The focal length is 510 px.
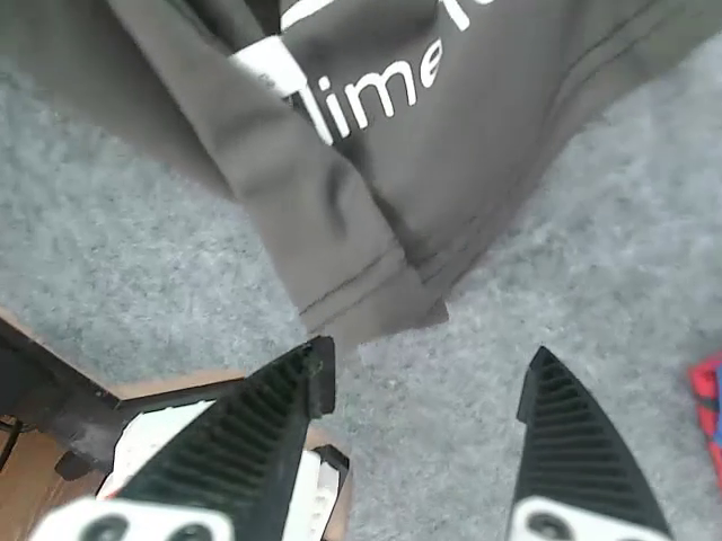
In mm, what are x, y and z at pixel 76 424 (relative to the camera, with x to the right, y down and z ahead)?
(-136, 70, 234)

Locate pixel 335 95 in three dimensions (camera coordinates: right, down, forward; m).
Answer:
(-0.012, -0.059, 0.170)

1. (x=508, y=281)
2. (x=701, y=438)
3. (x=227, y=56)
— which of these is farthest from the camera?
(x=701, y=438)

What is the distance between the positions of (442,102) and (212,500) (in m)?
0.136

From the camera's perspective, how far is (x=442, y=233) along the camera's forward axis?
7.44 inches

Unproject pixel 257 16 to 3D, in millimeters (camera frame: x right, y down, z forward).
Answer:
(-36, -80, 160)

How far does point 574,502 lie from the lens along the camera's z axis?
79mm

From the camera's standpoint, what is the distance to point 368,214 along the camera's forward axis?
0.185 meters

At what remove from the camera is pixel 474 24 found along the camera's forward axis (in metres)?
0.158

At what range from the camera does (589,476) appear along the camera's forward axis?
85 millimetres

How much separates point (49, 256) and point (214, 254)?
0.065 meters

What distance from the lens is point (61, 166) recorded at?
7.25 inches

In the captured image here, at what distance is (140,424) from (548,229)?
0.194 metres

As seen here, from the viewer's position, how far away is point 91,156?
182 millimetres

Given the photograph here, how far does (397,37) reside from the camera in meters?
0.162

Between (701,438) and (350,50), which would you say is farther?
(701,438)

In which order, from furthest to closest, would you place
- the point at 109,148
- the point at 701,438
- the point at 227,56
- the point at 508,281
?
the point at 701,438
the point at 508,281
the point at 109,148
the point at 227,56

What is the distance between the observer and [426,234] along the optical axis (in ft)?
0.619

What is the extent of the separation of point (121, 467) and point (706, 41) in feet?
0.931

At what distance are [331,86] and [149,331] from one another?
0.127m

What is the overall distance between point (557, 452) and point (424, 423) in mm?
148

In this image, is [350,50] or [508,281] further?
[508,281]

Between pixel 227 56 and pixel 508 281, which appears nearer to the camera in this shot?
pixel 227 56
